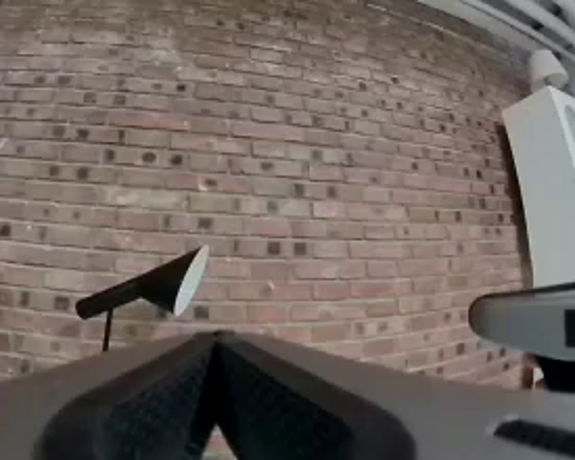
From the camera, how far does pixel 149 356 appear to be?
0.290ft

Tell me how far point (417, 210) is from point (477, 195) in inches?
14.81

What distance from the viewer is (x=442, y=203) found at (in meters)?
1.18

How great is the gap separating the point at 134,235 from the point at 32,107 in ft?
1.63

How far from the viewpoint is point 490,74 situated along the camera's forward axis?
1.53m

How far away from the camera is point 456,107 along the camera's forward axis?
52.50 inches

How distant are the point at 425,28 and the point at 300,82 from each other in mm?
902

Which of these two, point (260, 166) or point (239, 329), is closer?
point (239, 329)

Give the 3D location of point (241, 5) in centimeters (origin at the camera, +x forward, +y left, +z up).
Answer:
(98.7, 13.8, 83.2)

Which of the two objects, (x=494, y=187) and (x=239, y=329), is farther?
(x=494, y=187)

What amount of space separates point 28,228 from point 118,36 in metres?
0.67

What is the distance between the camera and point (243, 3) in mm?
993

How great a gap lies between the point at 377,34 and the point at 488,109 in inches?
27.18

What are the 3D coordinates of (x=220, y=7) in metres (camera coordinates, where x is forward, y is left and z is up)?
(0.952, 0.211, 0.805)

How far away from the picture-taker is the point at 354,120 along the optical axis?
1.08 meters

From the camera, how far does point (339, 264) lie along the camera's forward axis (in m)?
0.97

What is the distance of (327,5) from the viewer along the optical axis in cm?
115.1

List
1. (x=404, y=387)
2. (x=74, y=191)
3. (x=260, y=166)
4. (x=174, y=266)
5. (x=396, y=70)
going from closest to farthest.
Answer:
(x=404, y=387) → (x=174, y=266) → (x=74, y=191) → (x=260, y=166) → (x=396, y=70)

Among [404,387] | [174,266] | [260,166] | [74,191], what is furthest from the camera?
[260,166]

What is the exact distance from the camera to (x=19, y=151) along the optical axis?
0.64 metres

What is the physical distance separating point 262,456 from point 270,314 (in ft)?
2.62

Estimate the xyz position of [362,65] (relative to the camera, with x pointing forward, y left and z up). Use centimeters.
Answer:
(115.0, -31.7, 62.8)

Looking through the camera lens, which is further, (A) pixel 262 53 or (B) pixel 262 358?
(A) pixel 262 53
